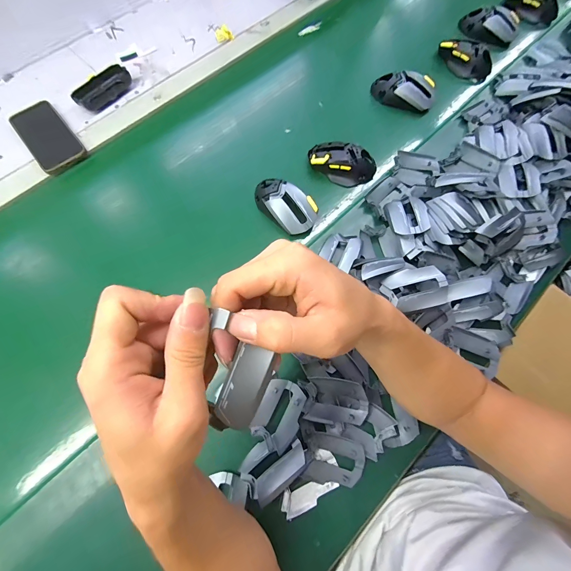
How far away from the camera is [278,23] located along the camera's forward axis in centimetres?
63.8

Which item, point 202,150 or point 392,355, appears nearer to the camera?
point 392,355

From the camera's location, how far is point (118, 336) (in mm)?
146

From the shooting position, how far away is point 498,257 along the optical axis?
45.3 centimetres

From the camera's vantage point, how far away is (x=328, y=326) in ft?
0.55

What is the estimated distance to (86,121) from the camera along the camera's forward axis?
1.800ft

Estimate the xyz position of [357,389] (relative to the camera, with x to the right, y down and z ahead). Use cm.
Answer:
(8.8, 12.8, 36.8)

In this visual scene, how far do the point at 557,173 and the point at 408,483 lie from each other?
1.713 ft

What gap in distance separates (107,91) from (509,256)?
0.75 m

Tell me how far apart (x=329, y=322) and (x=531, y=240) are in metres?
0.45

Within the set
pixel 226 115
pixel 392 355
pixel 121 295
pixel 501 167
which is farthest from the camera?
pixel 226 115

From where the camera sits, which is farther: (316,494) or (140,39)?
(140,39)

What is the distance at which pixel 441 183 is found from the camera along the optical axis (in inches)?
17.93

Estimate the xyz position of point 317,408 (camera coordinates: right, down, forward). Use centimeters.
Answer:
(4.1, 15.9, 38.6)

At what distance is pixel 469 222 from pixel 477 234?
0.02 m

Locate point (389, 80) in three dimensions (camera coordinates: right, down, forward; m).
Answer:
(0.193, -0.379, 0.553)

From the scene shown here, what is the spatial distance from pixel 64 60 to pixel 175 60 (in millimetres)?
229

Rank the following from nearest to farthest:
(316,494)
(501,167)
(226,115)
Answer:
(316,494), (501,167), (226,115)

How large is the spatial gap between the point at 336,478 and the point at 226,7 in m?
0.92

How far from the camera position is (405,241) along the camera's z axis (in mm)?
447

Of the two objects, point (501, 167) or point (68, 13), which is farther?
point (68, 13)

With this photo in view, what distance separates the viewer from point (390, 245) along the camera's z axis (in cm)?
45.7

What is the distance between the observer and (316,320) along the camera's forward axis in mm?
171
